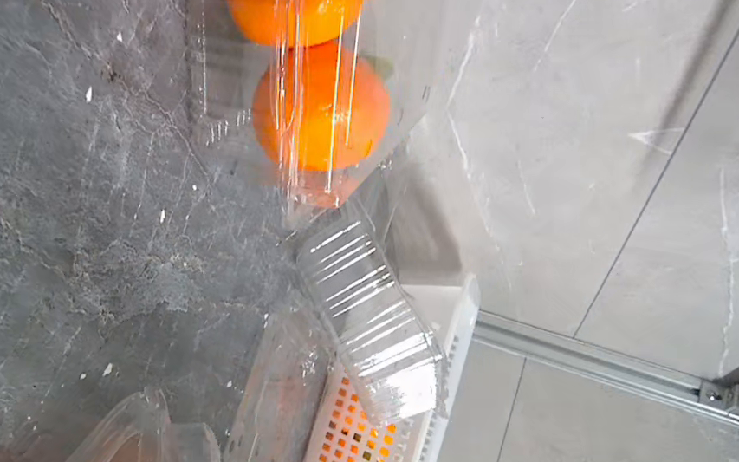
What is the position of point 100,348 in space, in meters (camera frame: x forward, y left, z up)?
(0.227, 0.114, -0.047)

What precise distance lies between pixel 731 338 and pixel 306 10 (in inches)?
26.46

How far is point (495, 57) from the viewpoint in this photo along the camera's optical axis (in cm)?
47.6

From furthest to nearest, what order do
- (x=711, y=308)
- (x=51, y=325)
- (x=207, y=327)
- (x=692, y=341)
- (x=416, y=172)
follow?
(x=692, y=341) → (x=711, y=308) → (x=416, y=172) → (x=207, y=327) → (x=51, y=325)

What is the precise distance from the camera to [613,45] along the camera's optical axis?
0.442 meters

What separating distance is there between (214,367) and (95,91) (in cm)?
19.0

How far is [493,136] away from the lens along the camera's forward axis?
55.6cm

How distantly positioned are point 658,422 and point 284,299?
2.050 ft

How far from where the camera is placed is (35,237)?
0.590 ft

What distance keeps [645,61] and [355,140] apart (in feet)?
0.870

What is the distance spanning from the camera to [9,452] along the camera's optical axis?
0.188 m

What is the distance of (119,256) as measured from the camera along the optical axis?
0.227 meters

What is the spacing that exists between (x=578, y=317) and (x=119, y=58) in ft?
2.364

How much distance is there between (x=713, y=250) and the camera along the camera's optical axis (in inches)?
23.84

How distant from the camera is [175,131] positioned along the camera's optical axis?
0.247 m

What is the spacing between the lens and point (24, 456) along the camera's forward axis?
196 mm

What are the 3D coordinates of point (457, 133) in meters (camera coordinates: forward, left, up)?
(0.568, -0.070, 0.081)

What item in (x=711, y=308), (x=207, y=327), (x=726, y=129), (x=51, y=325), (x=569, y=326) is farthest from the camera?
(x=569, y=326)

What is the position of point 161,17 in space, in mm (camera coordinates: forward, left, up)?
(223, 83, 80)

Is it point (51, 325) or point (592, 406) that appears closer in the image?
point (51, 325)

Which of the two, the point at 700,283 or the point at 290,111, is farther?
the point at 700,283

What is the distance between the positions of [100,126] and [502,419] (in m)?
0.780
